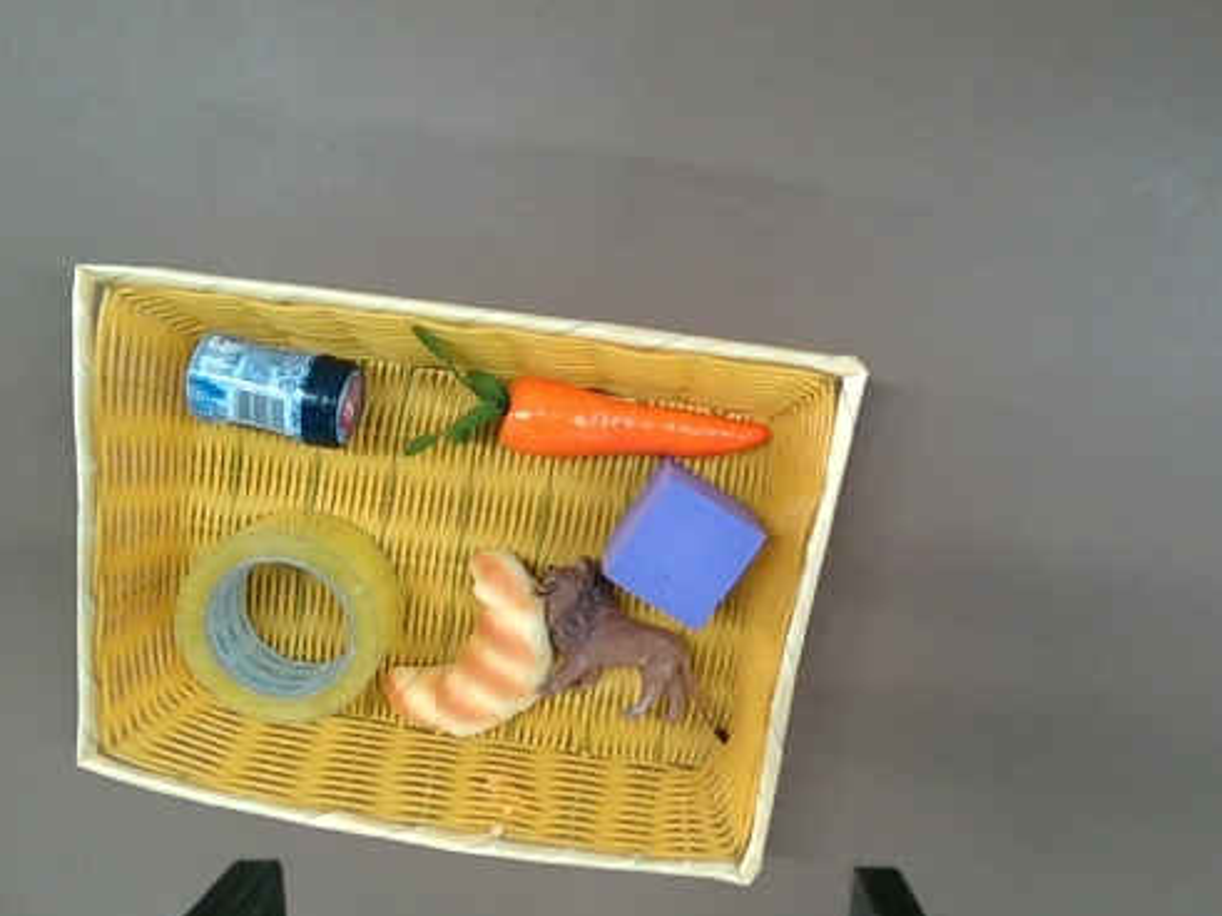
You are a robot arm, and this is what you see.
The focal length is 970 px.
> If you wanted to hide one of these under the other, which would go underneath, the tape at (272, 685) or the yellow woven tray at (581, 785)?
the tape
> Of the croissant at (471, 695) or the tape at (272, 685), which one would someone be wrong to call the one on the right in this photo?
the tape
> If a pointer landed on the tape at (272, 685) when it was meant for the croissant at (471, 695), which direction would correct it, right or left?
right
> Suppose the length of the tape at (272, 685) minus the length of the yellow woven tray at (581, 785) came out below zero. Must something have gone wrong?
no
